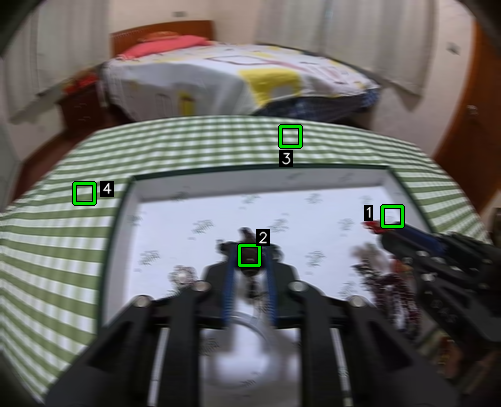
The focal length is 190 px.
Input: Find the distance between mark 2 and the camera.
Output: 0.112m.
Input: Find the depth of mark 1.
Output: 0.202m.
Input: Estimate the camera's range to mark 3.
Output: 0.337m.
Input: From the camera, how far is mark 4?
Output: 0.193m.
